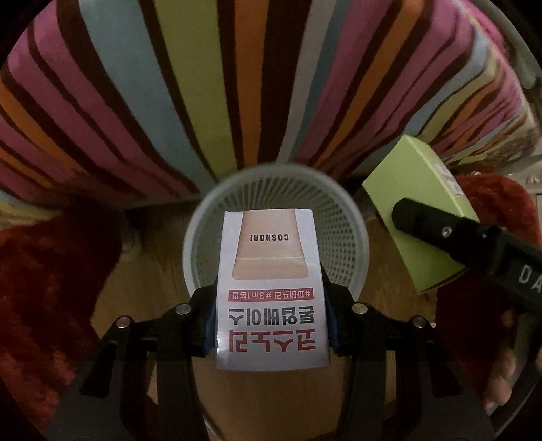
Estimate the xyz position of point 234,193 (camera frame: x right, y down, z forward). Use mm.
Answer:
(-48, -35, 269)

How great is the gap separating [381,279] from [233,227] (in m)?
0.569

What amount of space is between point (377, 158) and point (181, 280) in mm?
467

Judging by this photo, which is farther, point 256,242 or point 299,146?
point 299,146

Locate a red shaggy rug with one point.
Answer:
[51, 288]

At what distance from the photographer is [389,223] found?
0.105 metres

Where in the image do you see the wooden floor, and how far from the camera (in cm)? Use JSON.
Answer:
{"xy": [159, 271], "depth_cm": 42.9}

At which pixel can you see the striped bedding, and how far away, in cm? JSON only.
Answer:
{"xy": [237, 84], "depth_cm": 11.3}

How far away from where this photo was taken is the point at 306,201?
12.97 inches

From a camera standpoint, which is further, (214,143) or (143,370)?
(214,143)

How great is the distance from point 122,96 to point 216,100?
0.215 feet

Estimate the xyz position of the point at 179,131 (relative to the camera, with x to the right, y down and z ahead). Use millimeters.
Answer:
(-72, -70, 141)

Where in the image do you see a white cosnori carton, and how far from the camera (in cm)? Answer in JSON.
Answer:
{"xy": [271, 292], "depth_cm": 7.9}

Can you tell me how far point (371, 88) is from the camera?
126 millimetres

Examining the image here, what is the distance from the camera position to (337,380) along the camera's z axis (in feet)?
1.562

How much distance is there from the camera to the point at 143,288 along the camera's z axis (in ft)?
1.372

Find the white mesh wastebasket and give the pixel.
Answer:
(271, 192)

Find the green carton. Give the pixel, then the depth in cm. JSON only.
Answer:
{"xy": [395, 177], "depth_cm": 9.9}

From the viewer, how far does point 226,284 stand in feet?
0.266

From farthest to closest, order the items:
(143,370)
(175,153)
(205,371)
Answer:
(205,371) > (175,153) > (143,370)

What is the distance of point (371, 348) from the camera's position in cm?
5.1

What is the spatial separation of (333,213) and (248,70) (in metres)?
0.242

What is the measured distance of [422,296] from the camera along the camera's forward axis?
55.2 cm
